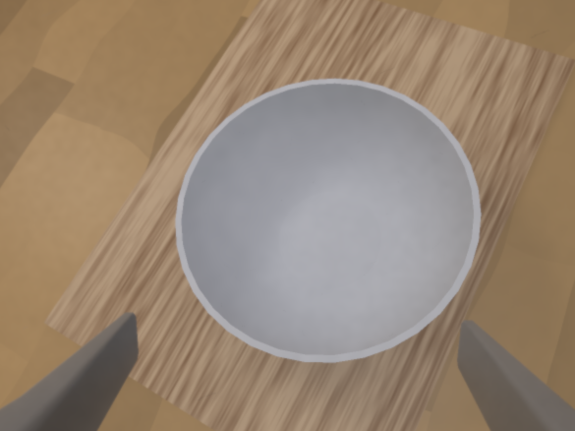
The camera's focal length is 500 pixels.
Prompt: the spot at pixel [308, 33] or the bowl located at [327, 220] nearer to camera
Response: bowl located at [327, 220]

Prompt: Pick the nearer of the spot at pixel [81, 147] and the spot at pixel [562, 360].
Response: spot at pixel [562, 360]

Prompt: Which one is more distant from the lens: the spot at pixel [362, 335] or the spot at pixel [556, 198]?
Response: spot at pixel [556, 198]

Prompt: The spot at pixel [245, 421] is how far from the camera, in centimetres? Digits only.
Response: 25

